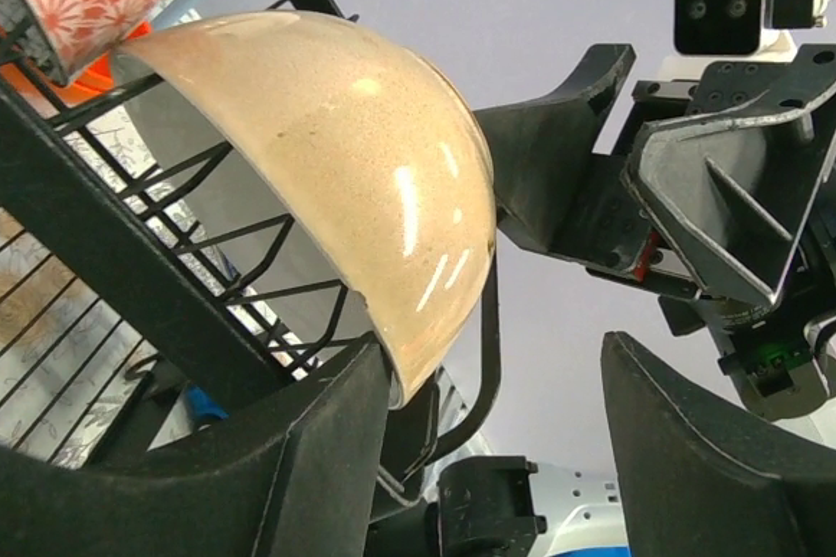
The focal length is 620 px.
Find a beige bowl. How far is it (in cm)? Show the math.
Position in the image: (346, 121)
Edge pixels: (168, 31), (479, 291)
Size in the image = √((479 - 168)² + (291 - 31)²) = 405 px
Real size ≈ 9.5 cm
Distance from the camera = focal length × real size / size in the image = 620 × 9.5 / 405 = 14.5 cm
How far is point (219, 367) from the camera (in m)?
0.142
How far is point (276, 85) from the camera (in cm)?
13.1
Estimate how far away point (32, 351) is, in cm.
34.0
